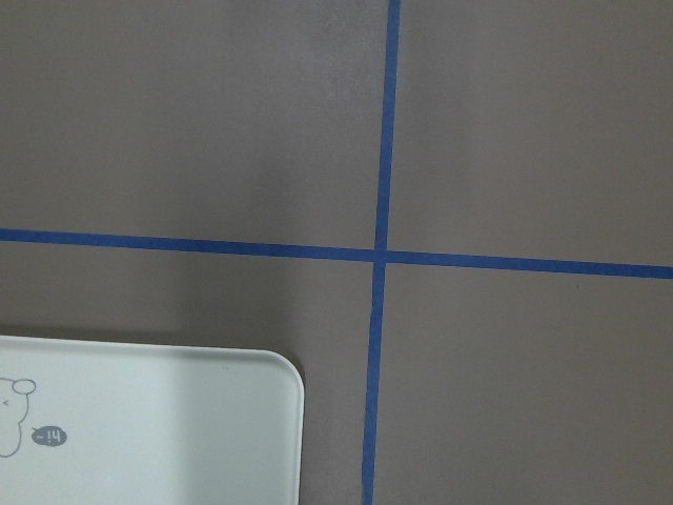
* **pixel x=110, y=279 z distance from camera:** 40 cm
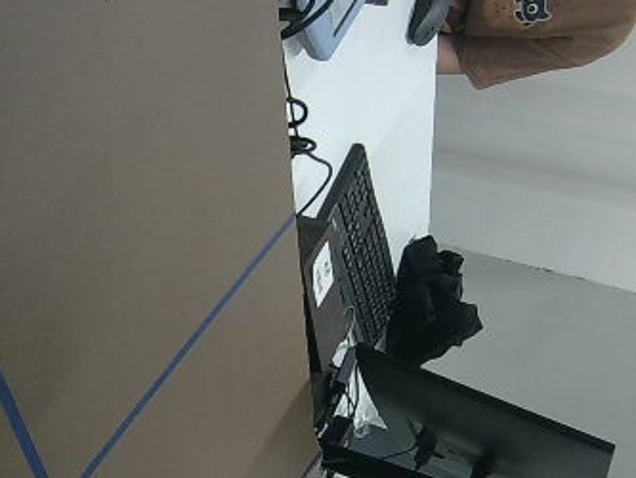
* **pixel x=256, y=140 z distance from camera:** 80 cm
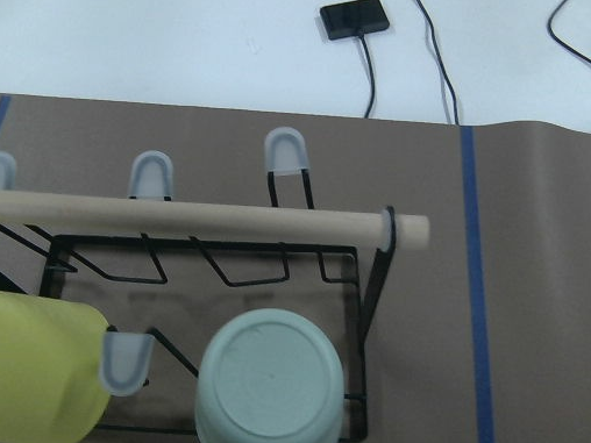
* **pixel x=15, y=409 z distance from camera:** 23 cm
